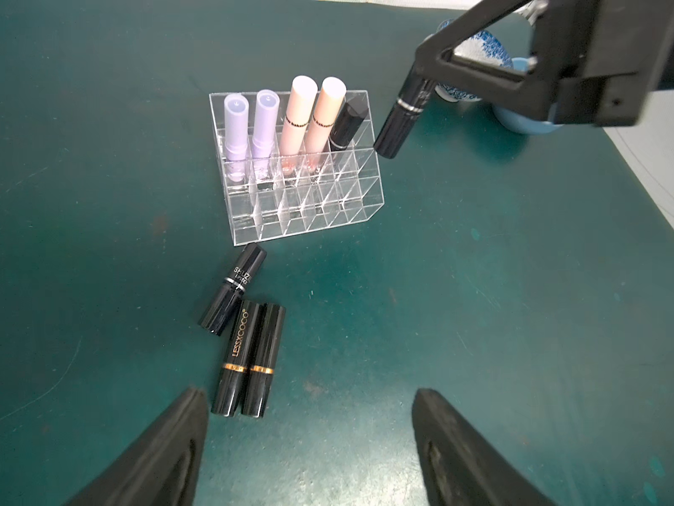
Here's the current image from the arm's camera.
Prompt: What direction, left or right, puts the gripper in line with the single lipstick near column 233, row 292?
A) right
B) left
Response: B)

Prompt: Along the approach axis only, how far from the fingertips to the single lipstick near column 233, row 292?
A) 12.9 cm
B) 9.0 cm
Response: A)

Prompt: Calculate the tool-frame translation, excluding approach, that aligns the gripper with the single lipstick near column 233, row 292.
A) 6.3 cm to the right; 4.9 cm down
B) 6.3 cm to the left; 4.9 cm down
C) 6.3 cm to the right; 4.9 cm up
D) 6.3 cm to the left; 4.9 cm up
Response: B)

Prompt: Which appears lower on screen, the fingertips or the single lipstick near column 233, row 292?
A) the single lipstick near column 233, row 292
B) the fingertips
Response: B)

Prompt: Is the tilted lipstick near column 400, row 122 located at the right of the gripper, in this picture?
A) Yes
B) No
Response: A)

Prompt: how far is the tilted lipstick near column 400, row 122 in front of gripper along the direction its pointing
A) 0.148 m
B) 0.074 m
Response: A)

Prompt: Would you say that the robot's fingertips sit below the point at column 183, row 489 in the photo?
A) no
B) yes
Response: A)

